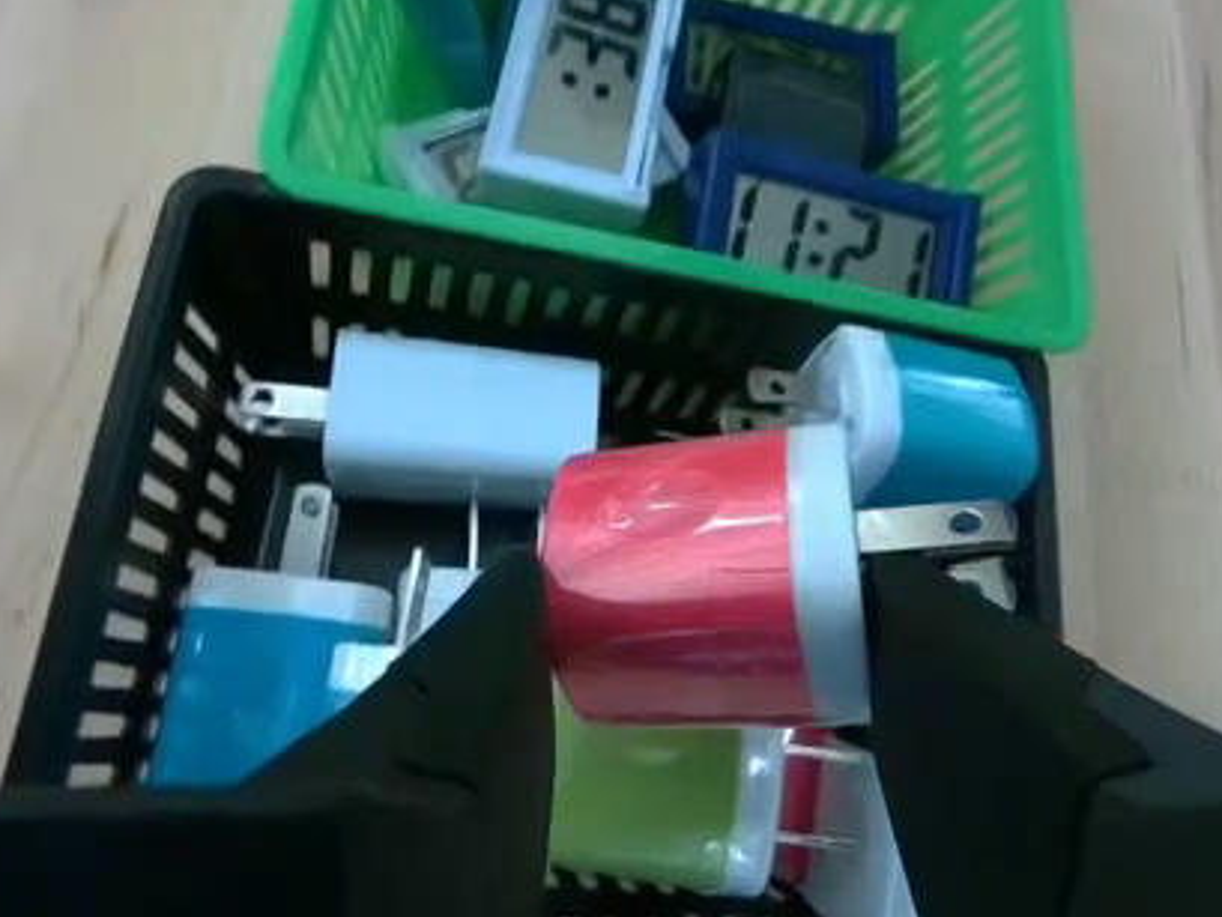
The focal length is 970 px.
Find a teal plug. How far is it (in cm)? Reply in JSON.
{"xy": [951, 422], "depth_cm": 16.2}
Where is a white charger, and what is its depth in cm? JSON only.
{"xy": [461, 419], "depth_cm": 16.3}
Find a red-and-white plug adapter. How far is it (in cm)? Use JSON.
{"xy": [694, 580], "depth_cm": 9.8}
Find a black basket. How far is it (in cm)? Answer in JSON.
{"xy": [192, 380], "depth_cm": 15.4}
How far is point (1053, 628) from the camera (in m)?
0.166
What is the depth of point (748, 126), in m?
0.208
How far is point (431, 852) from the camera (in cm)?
5.3
